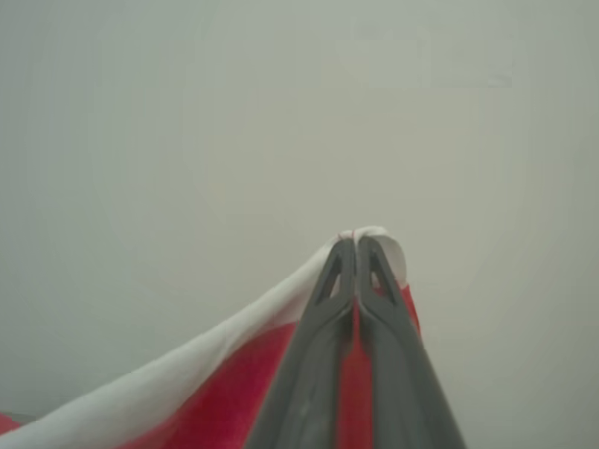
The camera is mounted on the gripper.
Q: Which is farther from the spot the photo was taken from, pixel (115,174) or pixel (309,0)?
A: pixel (115,174)
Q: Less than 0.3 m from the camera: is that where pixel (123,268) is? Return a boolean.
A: False
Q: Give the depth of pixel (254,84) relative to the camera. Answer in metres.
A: 0.530
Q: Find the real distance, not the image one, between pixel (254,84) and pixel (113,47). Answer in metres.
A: 0.233
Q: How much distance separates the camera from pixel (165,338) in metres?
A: 0.667
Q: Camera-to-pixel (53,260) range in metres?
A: 0.720
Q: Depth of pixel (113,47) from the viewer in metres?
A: 0.599
